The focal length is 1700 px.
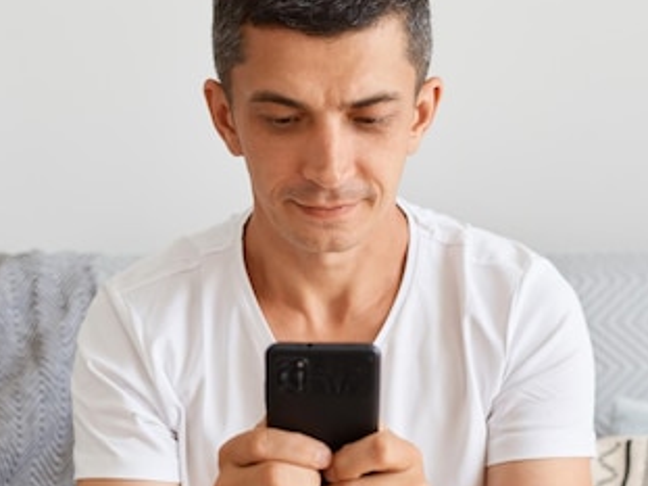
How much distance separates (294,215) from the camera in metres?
1.36

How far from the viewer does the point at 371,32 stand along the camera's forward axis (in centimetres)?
133

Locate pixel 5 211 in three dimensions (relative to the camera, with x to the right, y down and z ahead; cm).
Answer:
(-43, -4, 234)

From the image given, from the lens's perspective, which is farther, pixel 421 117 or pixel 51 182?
pixel 51 182

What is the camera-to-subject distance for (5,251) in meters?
2.34

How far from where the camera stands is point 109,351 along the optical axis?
4.81 feet

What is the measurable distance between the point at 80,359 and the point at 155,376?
0.08 m

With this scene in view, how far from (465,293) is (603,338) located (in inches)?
24.2

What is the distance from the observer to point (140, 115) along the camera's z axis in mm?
2296

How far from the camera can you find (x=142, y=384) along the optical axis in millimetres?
1443

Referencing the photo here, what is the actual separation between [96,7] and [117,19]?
32 millimetres

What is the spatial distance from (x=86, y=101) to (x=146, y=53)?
0.10m

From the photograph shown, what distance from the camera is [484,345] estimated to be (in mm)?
1444

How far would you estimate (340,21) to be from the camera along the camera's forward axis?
1.32 metres

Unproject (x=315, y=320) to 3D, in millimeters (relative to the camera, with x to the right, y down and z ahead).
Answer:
(-7, 67, 1481)

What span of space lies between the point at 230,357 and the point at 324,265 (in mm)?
112

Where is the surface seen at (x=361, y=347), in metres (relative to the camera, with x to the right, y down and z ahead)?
(0.03, 0.07, 1.15)

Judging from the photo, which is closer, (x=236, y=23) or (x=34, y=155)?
(x=236, y=23)

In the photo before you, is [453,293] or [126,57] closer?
[453,293]

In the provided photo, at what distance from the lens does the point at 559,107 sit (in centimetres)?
225

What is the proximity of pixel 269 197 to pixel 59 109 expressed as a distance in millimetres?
994
